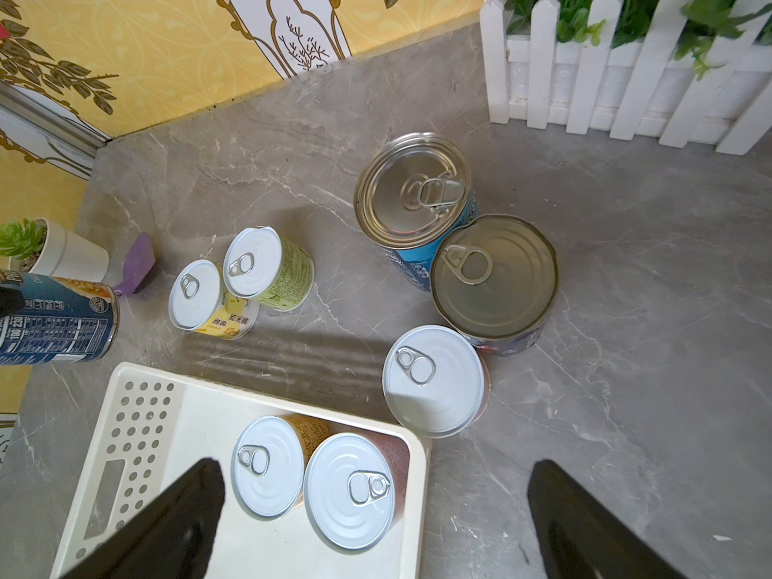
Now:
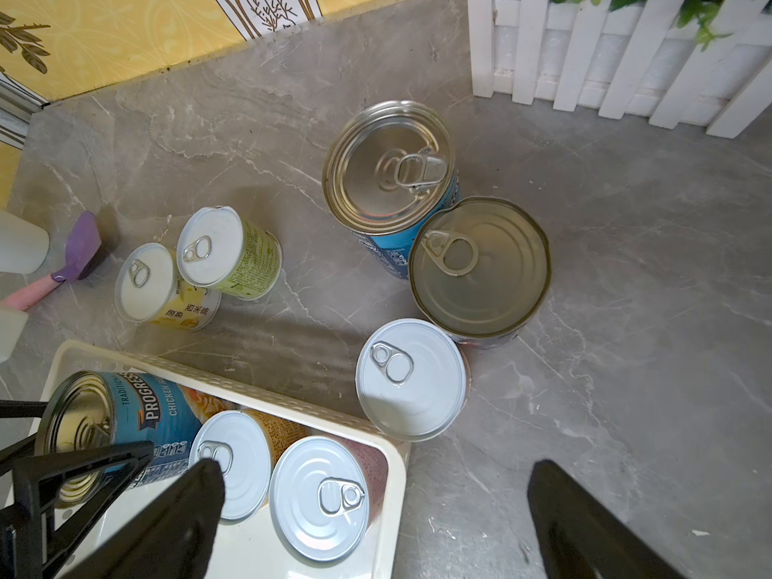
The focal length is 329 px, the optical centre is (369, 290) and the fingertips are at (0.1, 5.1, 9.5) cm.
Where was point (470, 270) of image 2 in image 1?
[485, 279]
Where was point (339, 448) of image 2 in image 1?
[365, 443]
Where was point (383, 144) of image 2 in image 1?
[407, 170]
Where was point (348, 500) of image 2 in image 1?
[375, 490]
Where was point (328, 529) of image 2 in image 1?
[357, 519]
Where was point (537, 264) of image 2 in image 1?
[546, 273]
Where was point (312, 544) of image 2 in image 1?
[343, 533]
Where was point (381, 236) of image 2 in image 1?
[405, 250]
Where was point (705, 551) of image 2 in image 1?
[727, 556]
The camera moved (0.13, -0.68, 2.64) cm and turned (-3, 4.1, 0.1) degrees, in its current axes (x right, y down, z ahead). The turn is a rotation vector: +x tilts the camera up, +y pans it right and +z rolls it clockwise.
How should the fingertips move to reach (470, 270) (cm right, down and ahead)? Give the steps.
Match in image 1: (485, 279)
Lens distortion: small
Corrected for the turn = (485, 279) rotated by (3, -4.1, -0.1) degrees = (459, 262)
Disparity in x = 459 - 470 = -11 px
Pixels from centre = 459 - 369 = 90 px
Depth = (focal length * move right - pixels from centre * move ahead) / disparity = (329 * 0.13 - 90 * 2.64) / (-11) = (42.77 - 237.6) / (-11) = -194.83 / (-11) = 17.7 cm
Right of the camera = (x - centre x) * depth / focal length = (470 - 369) * 17.7 / 329 = 5.4 cm
Down from the camera = (y - centre y) * depth / focal length = (270 - 290) * 17.7 / 329 = -1.1 cm
Offset = (right, down, depth) - fingertips = (5.4, -1.1, 17.7) - (0.1, 5.1, 9.5) = (5.3, -6.2, 8.2) cm
Between the fingers? no
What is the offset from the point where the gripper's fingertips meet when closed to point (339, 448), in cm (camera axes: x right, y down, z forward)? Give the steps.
Match in image 1: (365, 443)
Lens distortion: small
Corrected for the turn = (365, 443) rotated by (3, -4.1, -0.1) degrees = (342, 423)
Disparity in y = 423 - 448 = -25 px
Pixels from centre = 423 - 290 = 133 px
Depth = (focal length * move down - pixels from centre * move ahead) / disparity = (329 * (-0.68) - 133 * 2.64) / (-25) = (-223.72 - 351.12) / (-25) = -574.84 / (-25) = 23.0 cm
Right of the camera ≈ -2.1 cm
Down from the camera ≈ 10.3 cm
Offset = (right, down, depth) - fingertips = (-2.1, 10.3, 23.0) - (0.1, 5.1, 9.5) = (-2.2, 5.2, 13.5) cm
Between the fingers? no
